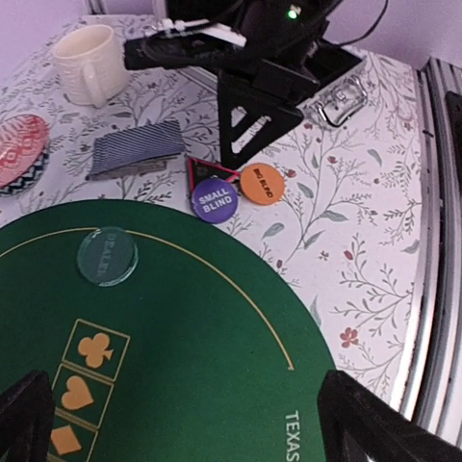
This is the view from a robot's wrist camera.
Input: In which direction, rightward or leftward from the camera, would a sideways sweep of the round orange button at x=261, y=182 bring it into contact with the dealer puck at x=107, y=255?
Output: leftward
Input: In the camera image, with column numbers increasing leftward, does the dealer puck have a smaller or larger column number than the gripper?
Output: larger
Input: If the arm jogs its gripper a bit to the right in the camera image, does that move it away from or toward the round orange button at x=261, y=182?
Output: toward
